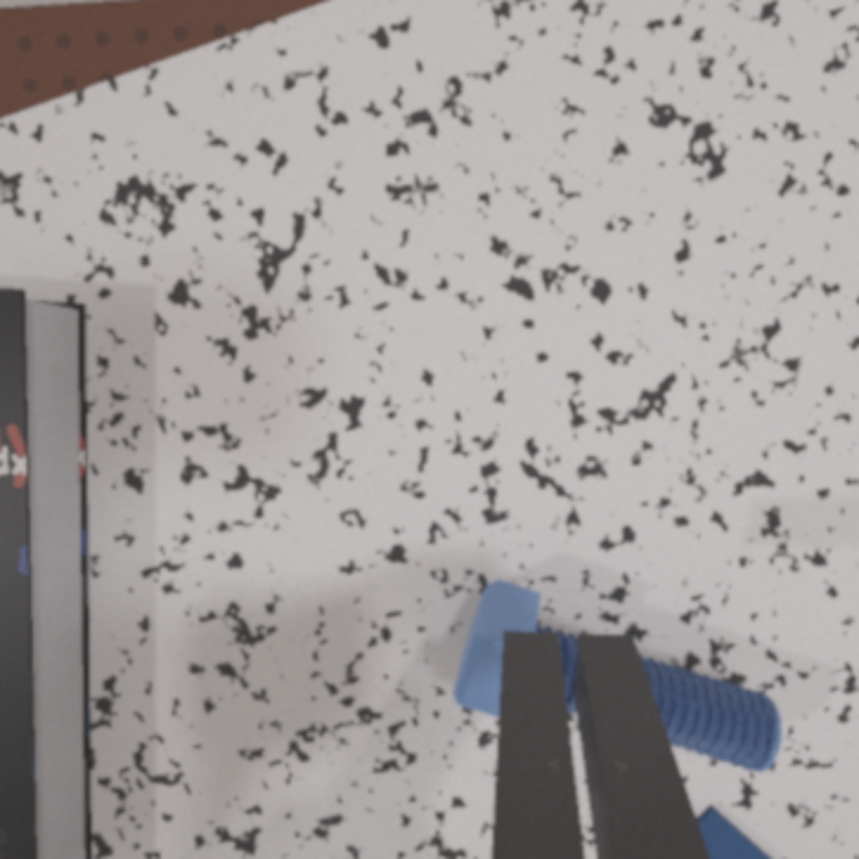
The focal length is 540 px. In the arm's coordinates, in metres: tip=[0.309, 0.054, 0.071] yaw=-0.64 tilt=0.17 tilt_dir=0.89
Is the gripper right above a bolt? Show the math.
Bolt: at (680, 694)
Spot straight below the gripper: (546, 564)
Gap right in the picture: about 0.033 m
Gap up in the picture: about -0.026 m
Picture right, in the arm's axes = (cos(yaw), sin(yaw)) = (cos(-0.64), sin(-0.64)) = (0.802, -0.597)
Picture up, in the arm's axes = (-sin(yaw), cos(yaw)) = (0.597, 0.802)
Move = gap right * picture right + gap up * picture up = 0.033 * (0.802, -0.597) + (-0.026) * (0.597, 0.802) = (0.011, -0.041) m
Target = tip + move = (0.309, 0.054) + (0.011, -0.041) = (0.320, 0.013) m
Length of the move = sqrt(0.011^2 + (-0.041)^2) = 0.042 m
Lined up (within 0.02 m)? 0.042 >= 0.02, so no
